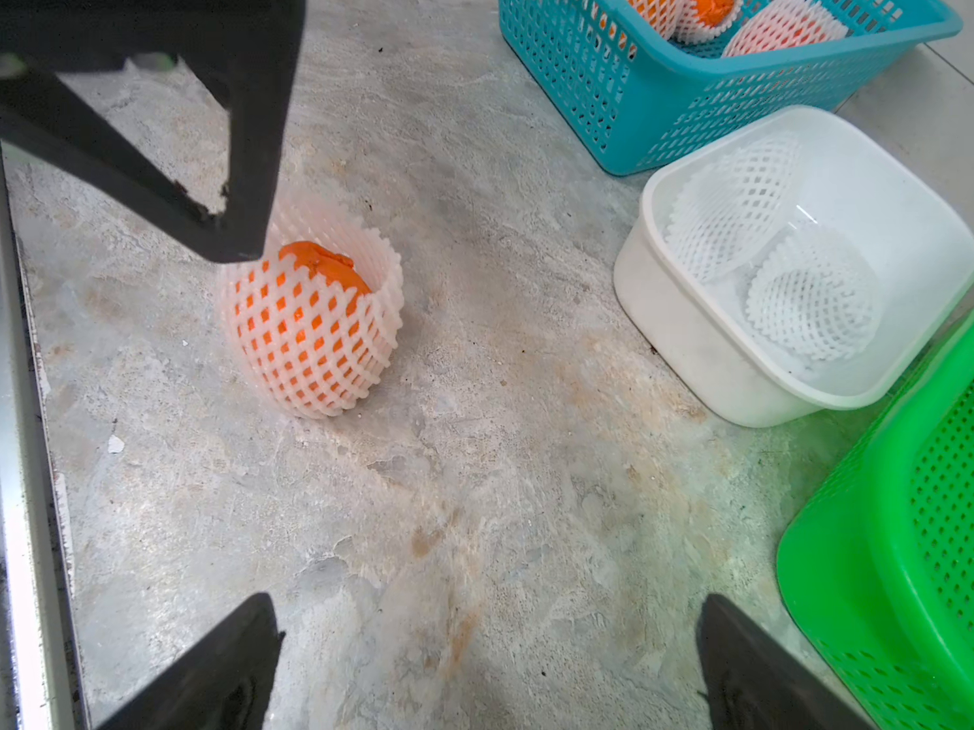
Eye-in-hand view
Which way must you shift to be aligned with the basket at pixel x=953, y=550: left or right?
right
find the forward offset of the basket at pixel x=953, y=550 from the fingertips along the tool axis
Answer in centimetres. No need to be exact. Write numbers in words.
thirteen centimetres
